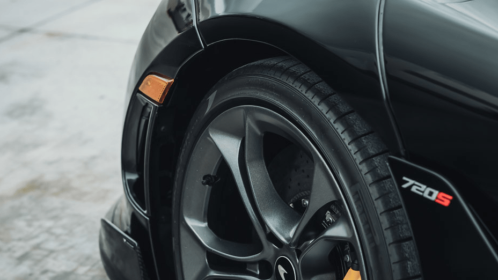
lens-to-mclaren logo wheel cap distance	5 feet
lens-to-spot at pixel [432, 209] distance	5 feet
lens-to-720s badge distance	5 feet
lens-to-spot at pixel [290, 96] distance	5 feet
